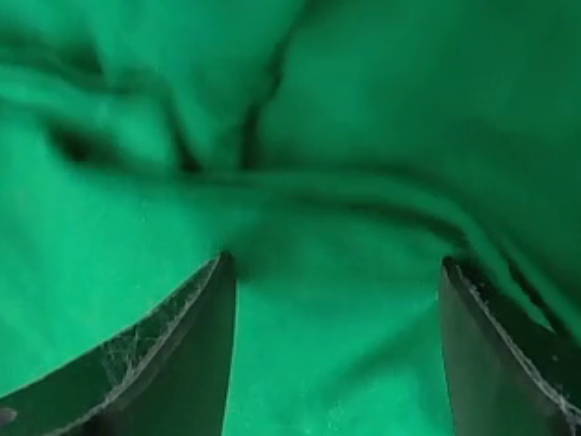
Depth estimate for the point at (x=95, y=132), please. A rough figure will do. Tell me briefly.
Around 0.17 m.
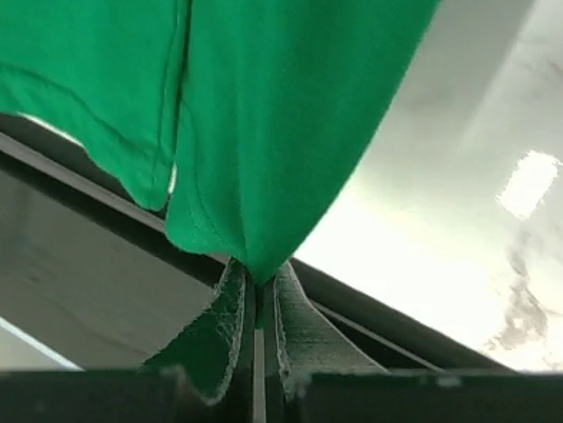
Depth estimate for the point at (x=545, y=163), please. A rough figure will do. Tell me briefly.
Around 0.15 m.
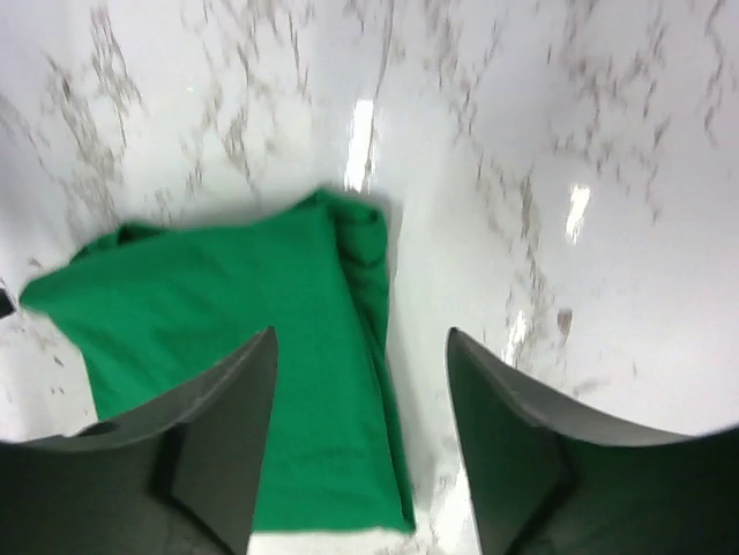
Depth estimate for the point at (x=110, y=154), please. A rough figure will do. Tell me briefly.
Around 0.27 m.
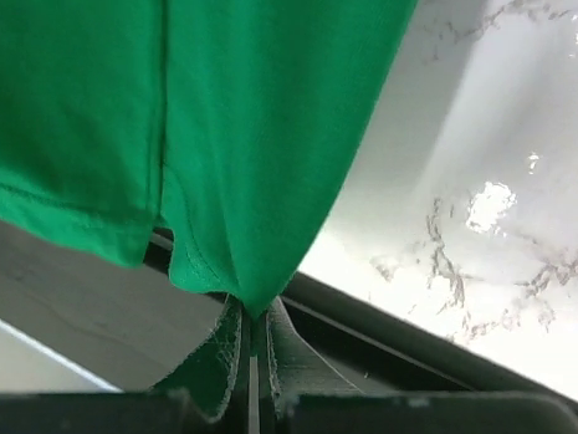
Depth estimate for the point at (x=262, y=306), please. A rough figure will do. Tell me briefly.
Around 0.13 m.
